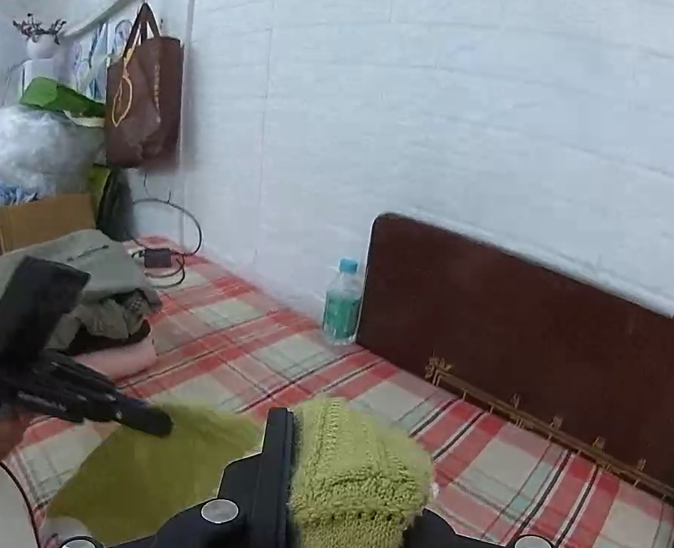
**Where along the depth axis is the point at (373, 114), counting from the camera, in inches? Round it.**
30

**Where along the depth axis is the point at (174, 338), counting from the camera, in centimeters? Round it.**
78

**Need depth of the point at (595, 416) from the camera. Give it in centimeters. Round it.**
57

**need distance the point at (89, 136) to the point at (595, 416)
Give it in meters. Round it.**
1.52

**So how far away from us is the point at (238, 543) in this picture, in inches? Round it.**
3

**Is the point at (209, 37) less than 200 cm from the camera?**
Yes

